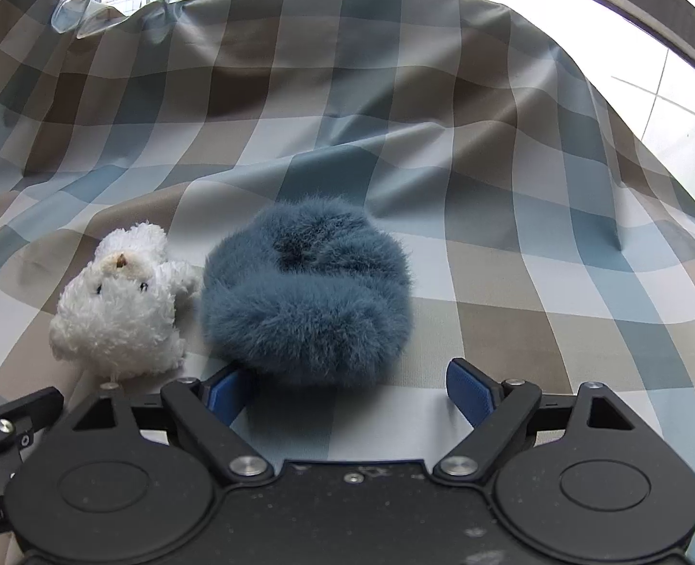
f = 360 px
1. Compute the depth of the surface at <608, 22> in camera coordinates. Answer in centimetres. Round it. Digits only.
175
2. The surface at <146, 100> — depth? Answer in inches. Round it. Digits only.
12
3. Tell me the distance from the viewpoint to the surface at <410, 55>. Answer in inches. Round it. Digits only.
11
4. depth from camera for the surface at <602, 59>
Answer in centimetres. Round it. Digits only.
204
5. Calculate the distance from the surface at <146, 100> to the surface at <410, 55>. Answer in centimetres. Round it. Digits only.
28
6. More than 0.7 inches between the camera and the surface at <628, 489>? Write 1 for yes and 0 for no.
1
